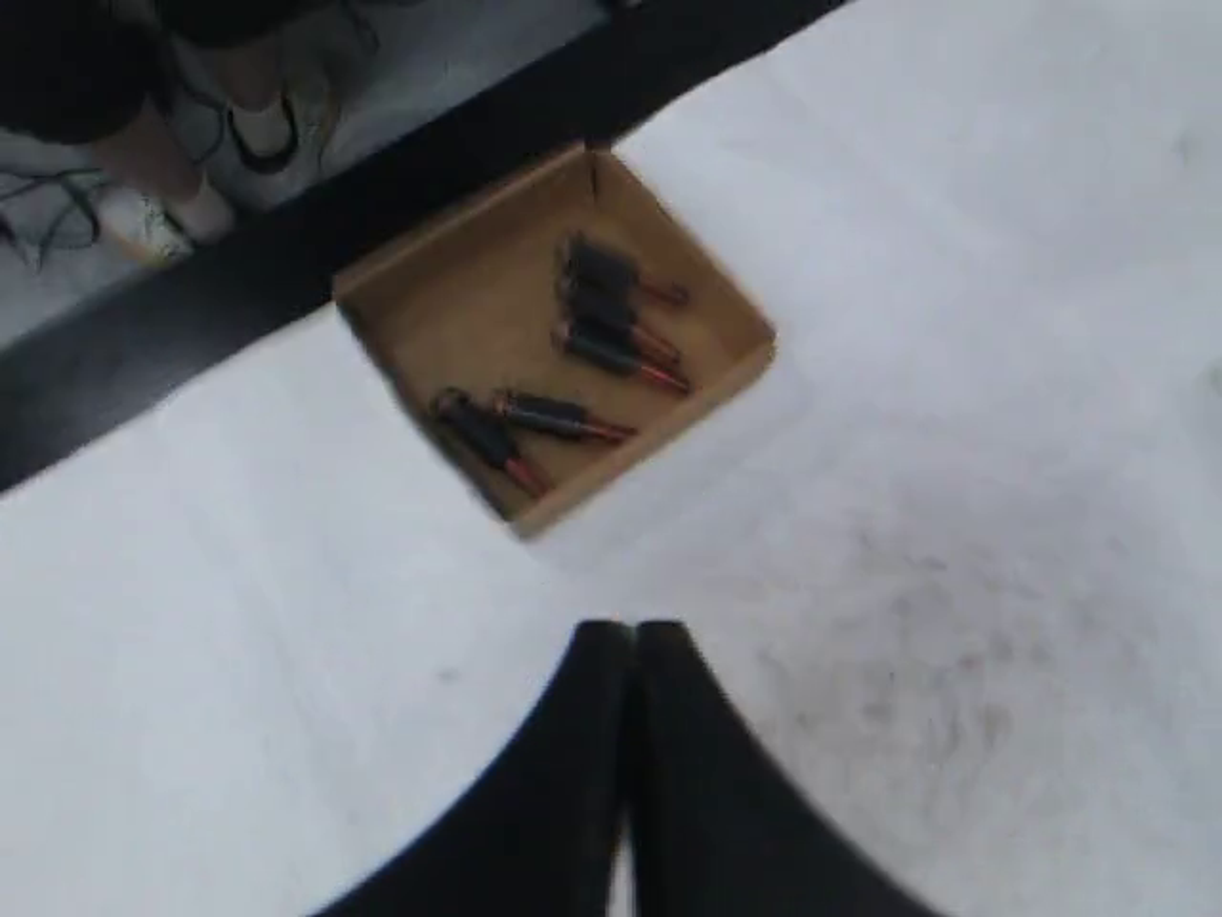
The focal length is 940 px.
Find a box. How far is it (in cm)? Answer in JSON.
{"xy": [461, 316], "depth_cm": 48.8}
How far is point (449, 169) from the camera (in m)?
0.522
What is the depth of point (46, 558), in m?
0.448
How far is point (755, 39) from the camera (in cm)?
54.7
